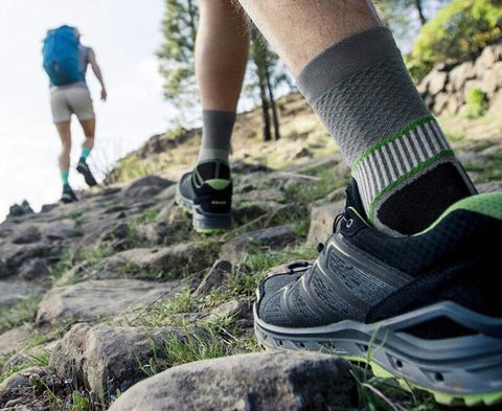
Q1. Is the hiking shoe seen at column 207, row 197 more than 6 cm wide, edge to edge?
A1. Yes.

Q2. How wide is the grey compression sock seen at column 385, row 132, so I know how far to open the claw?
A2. 8.9 cm.

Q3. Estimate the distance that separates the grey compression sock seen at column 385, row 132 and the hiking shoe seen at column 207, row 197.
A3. 56.0 cm.

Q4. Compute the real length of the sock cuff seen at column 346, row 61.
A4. 10.1 cm.

